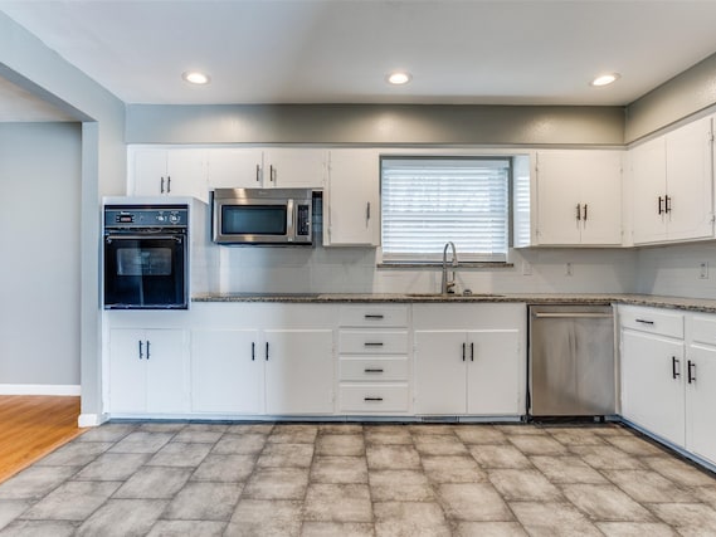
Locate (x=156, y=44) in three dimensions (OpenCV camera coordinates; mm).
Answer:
(-1204, -1339, 2309)

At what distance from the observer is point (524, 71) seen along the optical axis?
2646 millimetres

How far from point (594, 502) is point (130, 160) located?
3840 millimetres

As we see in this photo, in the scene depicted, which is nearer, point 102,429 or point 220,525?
point 220,525

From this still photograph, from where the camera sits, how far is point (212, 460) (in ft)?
7.40

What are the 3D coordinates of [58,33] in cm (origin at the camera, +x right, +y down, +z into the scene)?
(-170, -134, 219)

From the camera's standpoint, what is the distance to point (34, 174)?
3400mm

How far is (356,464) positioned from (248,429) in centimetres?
91

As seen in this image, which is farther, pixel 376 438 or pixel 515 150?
pixel 515 150

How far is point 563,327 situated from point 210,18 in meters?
2.98

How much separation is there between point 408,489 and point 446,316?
1.23 meters

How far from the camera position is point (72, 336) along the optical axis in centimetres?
338

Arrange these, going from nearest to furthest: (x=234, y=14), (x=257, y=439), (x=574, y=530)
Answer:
1. (x=574, y=530)
2. (x=234, y=14)
3. (x=257, y=439)

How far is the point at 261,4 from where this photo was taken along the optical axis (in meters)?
1.96

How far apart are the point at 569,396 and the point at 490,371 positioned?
0.60 m

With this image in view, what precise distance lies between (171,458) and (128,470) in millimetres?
224

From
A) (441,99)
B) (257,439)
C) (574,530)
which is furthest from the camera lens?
(441,99)

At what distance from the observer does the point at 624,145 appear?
10.6 feet

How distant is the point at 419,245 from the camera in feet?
11.5

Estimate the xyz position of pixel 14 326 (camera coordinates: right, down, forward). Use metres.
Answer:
(-3.02, 0.51, 3.38)

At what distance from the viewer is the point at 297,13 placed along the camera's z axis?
80.0 inches

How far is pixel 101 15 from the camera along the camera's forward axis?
203cm

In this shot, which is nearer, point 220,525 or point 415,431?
point 220,525
